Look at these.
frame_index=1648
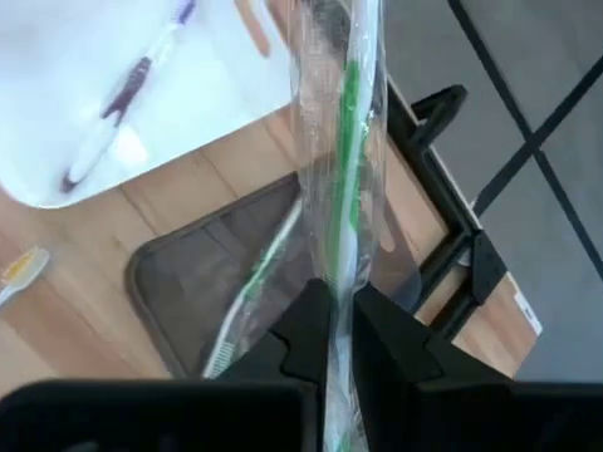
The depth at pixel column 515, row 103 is 75.1 inches.
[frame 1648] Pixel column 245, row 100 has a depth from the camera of 13.5 inches.
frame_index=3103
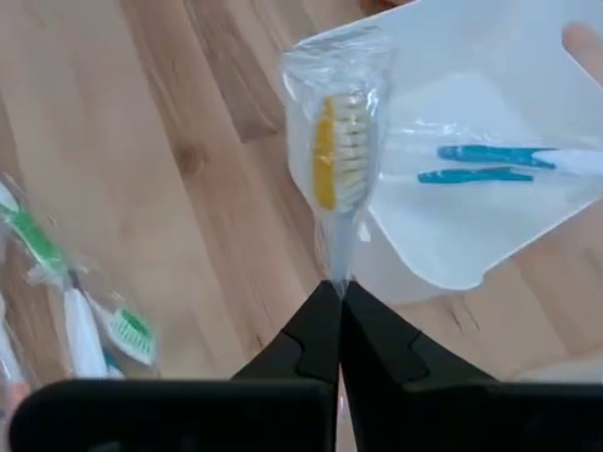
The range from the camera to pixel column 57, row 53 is 10.9 inches.
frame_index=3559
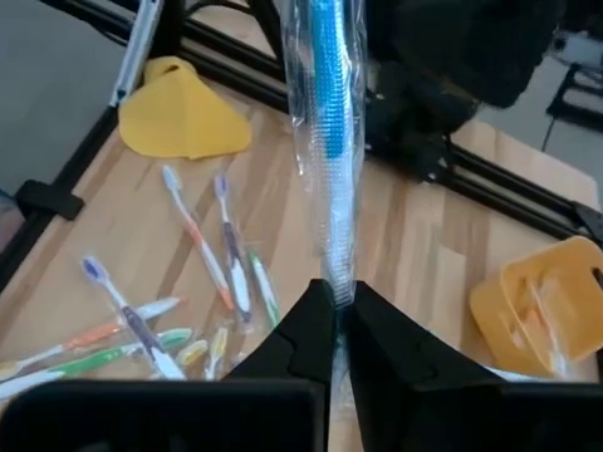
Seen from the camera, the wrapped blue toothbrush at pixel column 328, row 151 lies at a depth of 3.7 inches.
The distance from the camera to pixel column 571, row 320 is 23.2 inches.
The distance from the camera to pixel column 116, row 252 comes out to 16.8 inches.
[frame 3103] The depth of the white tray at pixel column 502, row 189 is 9.0 inches.
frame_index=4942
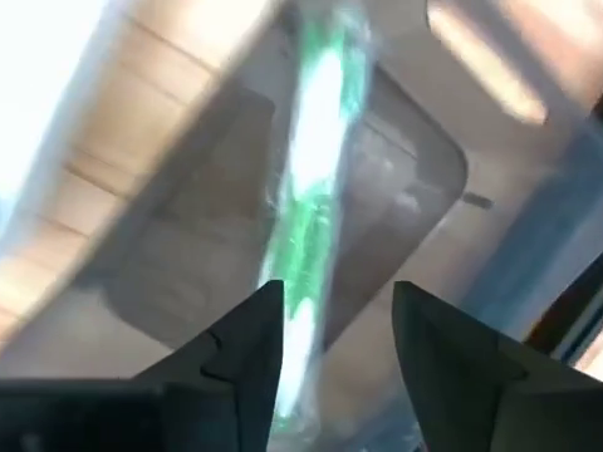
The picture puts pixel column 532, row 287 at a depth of 8.5 inches.
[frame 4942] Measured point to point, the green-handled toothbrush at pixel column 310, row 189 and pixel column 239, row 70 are 2.5 inches apart.
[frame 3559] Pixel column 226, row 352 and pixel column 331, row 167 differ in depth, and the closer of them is pixel column 331, row 167.
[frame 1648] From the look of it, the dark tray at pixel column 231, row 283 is 13.4 inches from the camera.
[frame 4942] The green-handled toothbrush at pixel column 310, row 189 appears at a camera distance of 7.6 inches.
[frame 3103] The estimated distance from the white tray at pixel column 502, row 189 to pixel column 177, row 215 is 7.4 inches.
